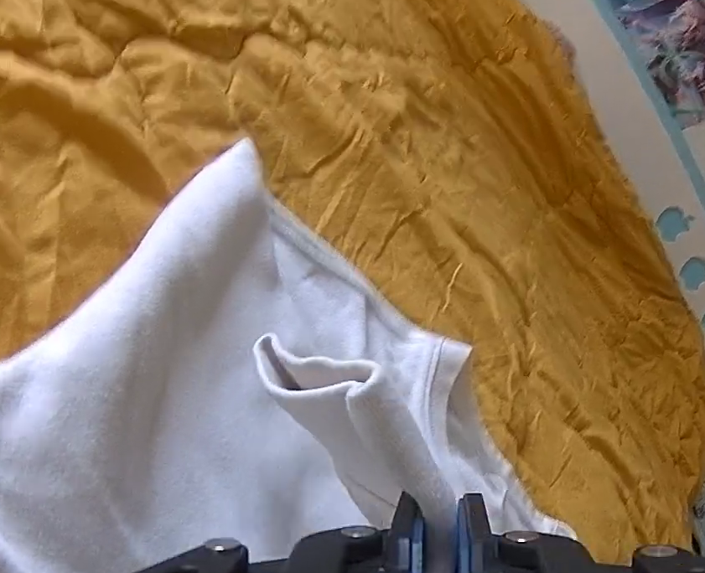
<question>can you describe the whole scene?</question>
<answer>a wrinkled mustard-yellow cloth covers most of the view, with a white piece of clothing spread across the lower part. two dark gripper jaws at the bottom edge are pinching a fold of the white fabric. on the right there's a pale surface with light blue shapes and edging, plus a bit of a colorful picture in the top corner.</answer>
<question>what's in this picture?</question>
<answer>a white garment lies on a wrinkled mustard-yellow cloth, with a dark gripper holding part of it at the bottom edge.</answer>
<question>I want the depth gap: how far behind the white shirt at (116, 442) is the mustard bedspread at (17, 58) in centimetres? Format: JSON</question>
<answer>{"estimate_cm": 3.6}</answer>
